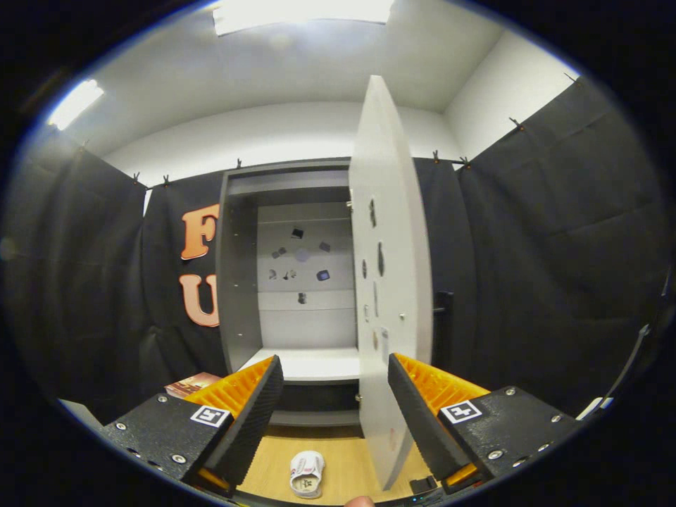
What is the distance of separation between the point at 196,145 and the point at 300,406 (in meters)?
2.221

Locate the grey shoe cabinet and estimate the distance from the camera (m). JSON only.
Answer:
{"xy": [243, 282], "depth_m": 0.678}

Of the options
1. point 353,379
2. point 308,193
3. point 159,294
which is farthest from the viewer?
point 159,294

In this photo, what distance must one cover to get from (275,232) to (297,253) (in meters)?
0.130

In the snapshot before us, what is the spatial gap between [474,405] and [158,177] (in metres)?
2.281

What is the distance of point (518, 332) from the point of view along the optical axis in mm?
736

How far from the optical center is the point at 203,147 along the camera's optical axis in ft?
4.996

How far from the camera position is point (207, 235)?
1.056 m

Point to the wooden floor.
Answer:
(343, 458)

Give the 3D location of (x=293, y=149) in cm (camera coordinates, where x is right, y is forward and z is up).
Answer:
(-32.9, 153.7, 89.0)

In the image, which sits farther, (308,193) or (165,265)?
(165,265)

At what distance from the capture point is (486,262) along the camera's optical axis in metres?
1.003

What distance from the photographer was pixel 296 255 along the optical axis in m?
0.843

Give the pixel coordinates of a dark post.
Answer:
(442, 323)

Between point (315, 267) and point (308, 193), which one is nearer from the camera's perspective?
point (308, 193)

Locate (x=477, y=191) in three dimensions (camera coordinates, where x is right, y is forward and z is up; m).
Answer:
(0.760, 1.052, 0.394)

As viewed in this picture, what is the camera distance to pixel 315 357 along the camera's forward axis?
659 millimetres

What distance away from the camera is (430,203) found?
112.4 centimetres

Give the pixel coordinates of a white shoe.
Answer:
[308,474]

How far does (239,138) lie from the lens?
5.093 ft

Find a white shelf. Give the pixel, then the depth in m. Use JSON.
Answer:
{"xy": [310, 363], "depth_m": 0.607}

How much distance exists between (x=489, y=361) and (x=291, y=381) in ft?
3.268
